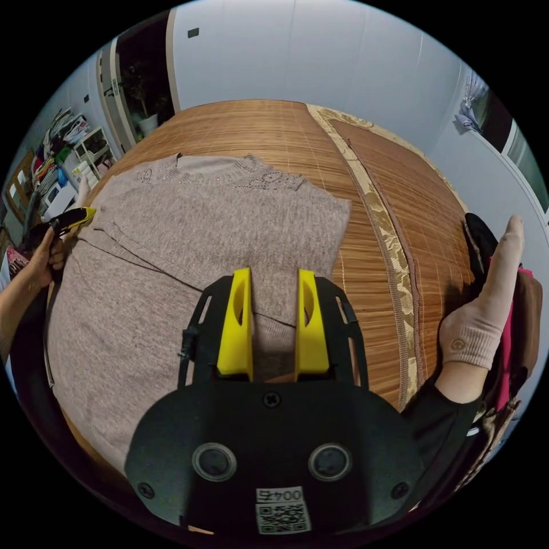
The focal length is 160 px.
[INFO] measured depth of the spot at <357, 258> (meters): 0.214
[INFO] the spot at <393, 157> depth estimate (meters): 0.404
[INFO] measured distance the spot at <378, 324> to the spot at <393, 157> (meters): 0.660
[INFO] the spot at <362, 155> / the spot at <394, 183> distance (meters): 0.141
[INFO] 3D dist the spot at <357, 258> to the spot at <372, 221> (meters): 0.098
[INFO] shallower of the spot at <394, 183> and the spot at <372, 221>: spot at <372, 221>
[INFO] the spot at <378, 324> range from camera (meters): 0.180
